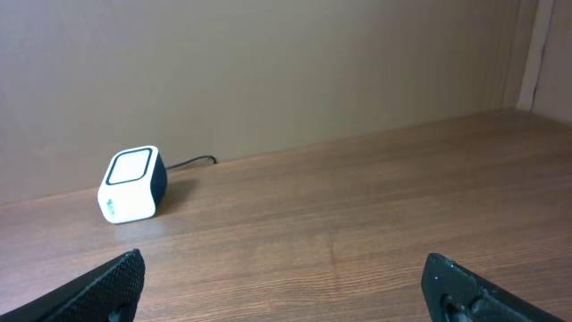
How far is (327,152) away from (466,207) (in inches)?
10.94

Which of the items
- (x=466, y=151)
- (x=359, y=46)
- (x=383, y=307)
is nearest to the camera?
(x=383, y=307)

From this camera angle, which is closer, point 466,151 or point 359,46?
point 466,151

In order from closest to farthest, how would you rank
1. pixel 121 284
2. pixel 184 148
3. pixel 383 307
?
pixel 121 284
pixel 383 307
pixel 184 148

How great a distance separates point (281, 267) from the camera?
0.34 meters

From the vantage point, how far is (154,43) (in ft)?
1.75

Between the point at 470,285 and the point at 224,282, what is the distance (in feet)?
1.01

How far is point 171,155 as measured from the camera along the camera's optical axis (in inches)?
24.79

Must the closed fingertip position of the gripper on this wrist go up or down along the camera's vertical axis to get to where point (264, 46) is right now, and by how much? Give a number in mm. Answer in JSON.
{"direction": "up", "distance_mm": 249}

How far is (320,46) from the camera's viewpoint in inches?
21.96

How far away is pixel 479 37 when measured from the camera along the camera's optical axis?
575 millimetres

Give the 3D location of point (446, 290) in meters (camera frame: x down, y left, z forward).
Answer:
(0.037, -0.046, 0.082)

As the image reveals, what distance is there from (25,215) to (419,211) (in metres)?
0.73

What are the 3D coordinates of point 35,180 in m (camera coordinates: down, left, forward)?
(0.044, 0.543, 0.628)

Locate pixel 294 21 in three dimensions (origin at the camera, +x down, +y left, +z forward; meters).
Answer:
(-0.255, -0.021, 0.535)

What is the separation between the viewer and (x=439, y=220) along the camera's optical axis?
364mm

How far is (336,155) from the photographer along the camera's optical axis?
578 millimetres

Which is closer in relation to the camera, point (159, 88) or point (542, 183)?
point (542, 183)

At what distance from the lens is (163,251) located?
0.41 metres

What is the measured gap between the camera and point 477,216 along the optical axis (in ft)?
1.18

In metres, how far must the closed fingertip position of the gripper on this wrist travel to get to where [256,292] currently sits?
0.25

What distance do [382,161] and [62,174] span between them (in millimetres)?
671

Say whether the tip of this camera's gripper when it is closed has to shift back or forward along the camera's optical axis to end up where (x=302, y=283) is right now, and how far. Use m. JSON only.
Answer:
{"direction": "forward", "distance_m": 0.220}

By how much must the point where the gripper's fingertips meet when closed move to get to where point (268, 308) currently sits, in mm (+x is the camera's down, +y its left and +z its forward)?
(116, 15, 200)

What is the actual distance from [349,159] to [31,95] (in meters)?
0.62

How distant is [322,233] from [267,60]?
350mm

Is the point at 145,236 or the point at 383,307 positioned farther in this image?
the point at 145,236
